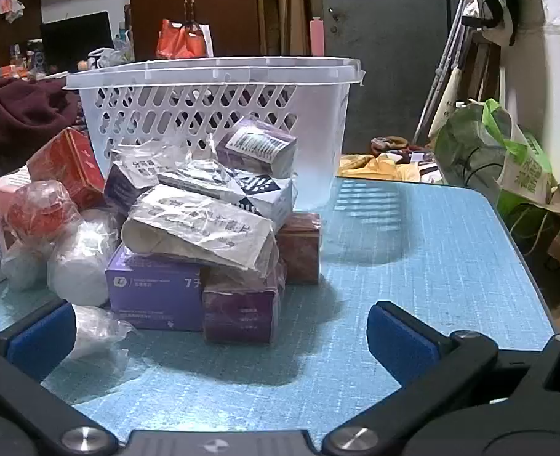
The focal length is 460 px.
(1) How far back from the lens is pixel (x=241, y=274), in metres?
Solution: Close to 0.227 m.
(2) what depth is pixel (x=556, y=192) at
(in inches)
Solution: Pixel (x=556, y=192) sits about 36.0 in away.
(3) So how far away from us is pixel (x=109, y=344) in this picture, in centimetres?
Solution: Roughly 21.8 cm.
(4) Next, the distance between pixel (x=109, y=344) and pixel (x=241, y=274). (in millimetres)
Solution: About 77 mm, straight-line.
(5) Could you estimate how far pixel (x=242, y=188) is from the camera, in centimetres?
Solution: Somewhere near 26.0 cm.
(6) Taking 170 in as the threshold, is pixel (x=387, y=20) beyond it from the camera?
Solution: no
